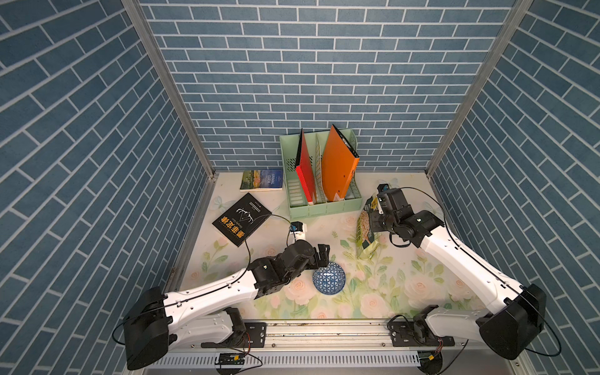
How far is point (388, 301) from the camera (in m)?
0.825
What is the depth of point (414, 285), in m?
0.862
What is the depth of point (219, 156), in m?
1.193
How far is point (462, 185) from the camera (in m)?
1.017
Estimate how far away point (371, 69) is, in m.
0.864
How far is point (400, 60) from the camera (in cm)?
84.2
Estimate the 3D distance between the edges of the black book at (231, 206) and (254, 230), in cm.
14.8
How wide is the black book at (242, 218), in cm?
20.6
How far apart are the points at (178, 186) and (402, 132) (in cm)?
103.0
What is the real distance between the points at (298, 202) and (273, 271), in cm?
55.7
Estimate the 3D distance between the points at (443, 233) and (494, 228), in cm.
48.7
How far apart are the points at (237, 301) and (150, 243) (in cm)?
49.4
